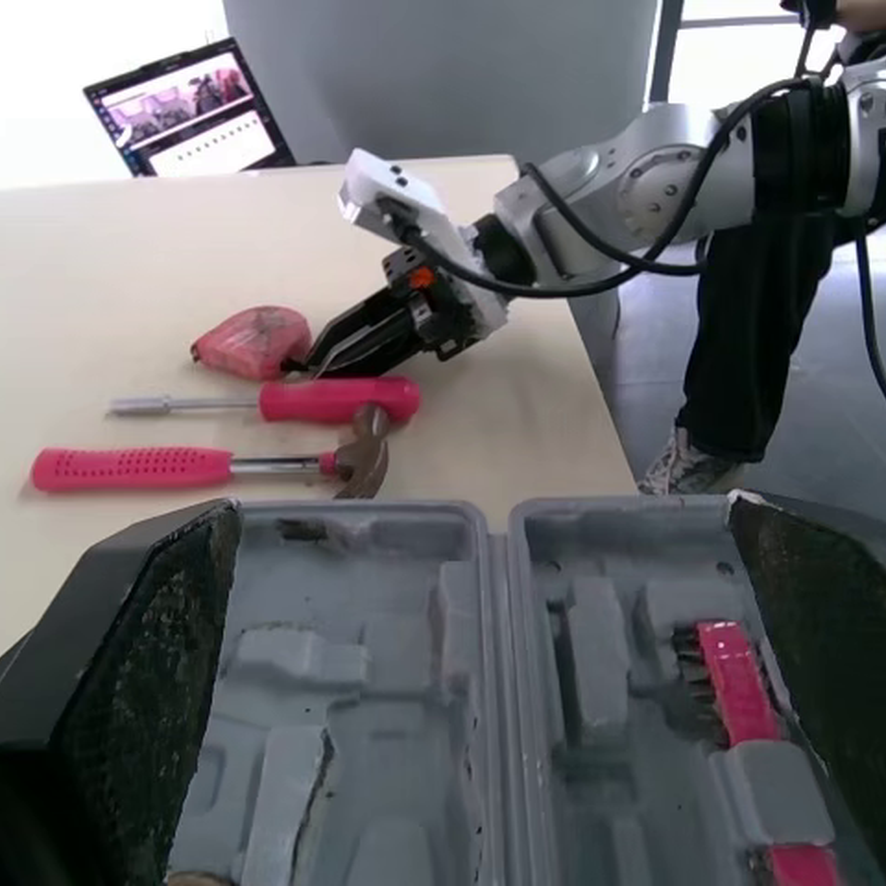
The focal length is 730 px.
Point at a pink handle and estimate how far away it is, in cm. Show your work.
Location: (170, 466)
Edges: (32, 471), (229, 467)
Apparent size = √((229 - 32)² + (471 - 467)²) = 197 px
Physical size ≈ 10.0 cm
Distance = focal length · physical size / apparent size = 730 · 10.0 / 197 = 37.1 cm
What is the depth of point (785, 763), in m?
0.217
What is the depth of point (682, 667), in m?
0.252
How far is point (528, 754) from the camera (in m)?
0.222
